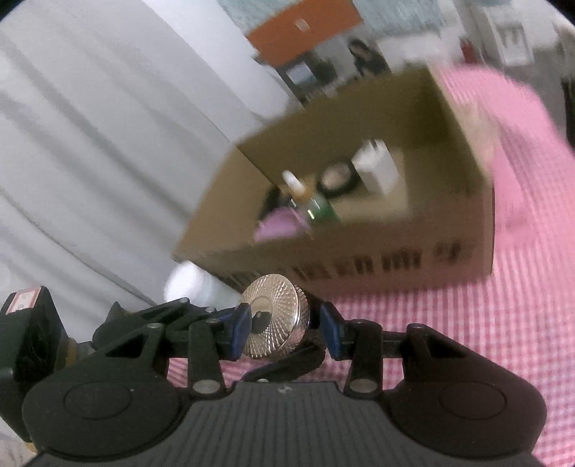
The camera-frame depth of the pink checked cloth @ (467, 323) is 17.3 cm.
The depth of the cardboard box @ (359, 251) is 18.5 cm.
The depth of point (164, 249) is 119.7 cm.
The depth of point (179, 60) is 108.3 cm.
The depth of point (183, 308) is 18.5 cm.
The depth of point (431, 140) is 29.4 cm.
